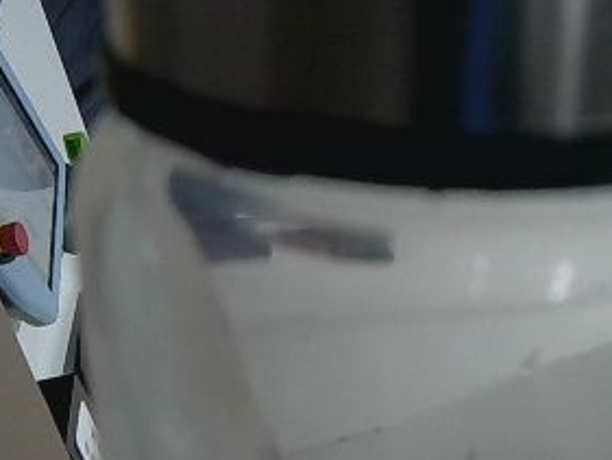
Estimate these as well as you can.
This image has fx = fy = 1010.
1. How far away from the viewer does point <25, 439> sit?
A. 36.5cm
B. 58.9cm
B. 58.9cm
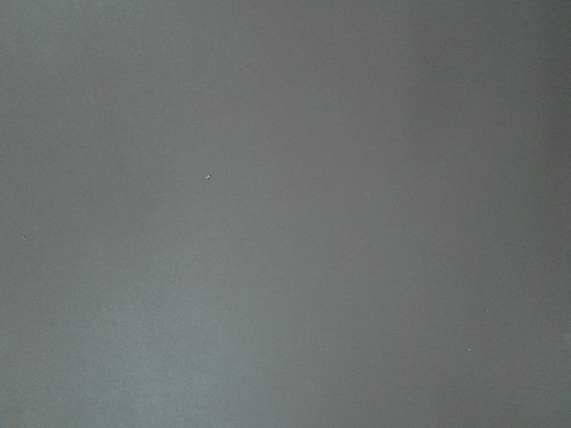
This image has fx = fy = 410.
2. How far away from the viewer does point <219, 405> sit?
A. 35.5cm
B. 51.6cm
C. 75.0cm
A. 35.5cm
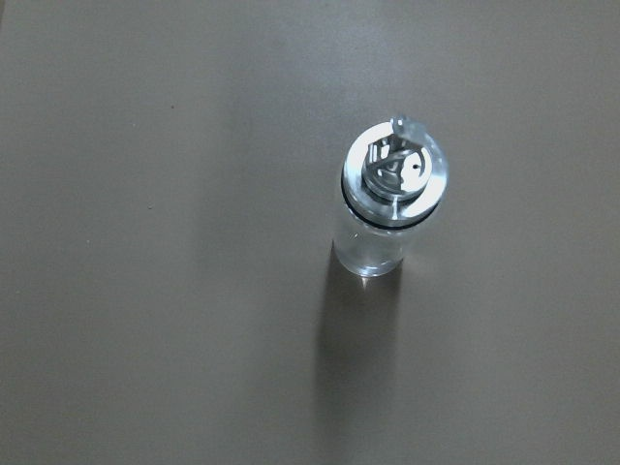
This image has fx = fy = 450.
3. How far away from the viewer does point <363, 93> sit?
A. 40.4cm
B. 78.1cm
A. 40.4cm
